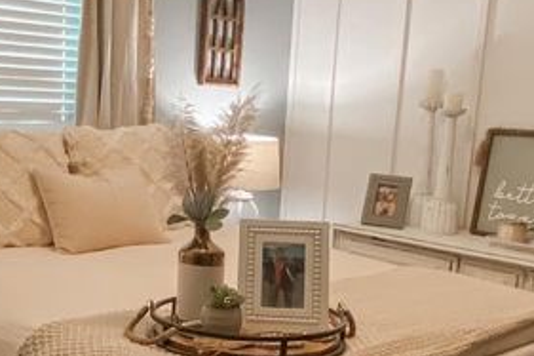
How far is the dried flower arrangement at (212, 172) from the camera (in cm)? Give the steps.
Opposite edges: (241, 95), (202, 249)
Physical size ≈ 38.1 cm
Size in the image = √((241 - 202)² + (249 - 95)²) = 159 px
Focal length ≈ 770 px
Distance = focal length × physical size / size in the image = 770 × 38.1 / 159 = 184.5 cm
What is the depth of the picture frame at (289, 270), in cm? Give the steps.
Opposite edges: (284, 220), (284, 333)
Physical size ≈ 25.1 cm
Size in the image = 333 - 220 = 113 px
Distance = focal length × physical size / size in the image = 770 × 25.1 / 113 = 171.0 cm
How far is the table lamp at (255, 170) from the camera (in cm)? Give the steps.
Opposite edges: (265, 134), (249, 215)
Physical size ≈ 38.3 cm
Size in the image = √((265 - 249)² + (215 - 134)²) = 83 px
Distance = focal length × physical size / size in the image = 770 × 38.3 / 83 = 355.3 cm
